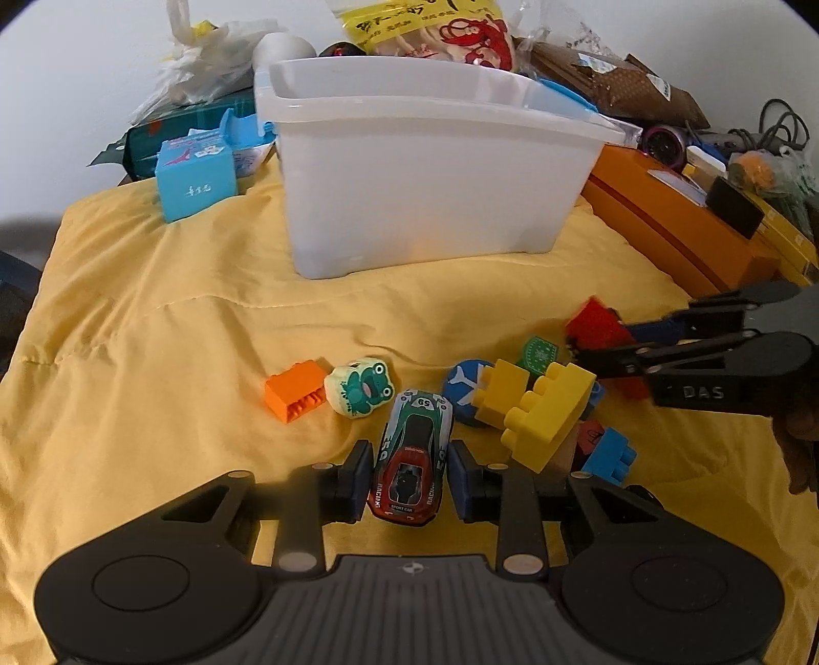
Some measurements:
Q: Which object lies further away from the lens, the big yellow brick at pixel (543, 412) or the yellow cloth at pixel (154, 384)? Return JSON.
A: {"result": "yellow cloth"}
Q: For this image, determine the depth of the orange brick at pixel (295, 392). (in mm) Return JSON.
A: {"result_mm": 180}
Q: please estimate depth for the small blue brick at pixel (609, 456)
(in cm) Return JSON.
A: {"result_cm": 16.4}
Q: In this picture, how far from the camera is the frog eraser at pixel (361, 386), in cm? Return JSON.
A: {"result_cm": 18.4}
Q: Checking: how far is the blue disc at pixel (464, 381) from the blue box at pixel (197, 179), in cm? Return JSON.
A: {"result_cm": 30.5}
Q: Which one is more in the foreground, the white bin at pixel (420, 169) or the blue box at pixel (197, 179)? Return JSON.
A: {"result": "white bin"}
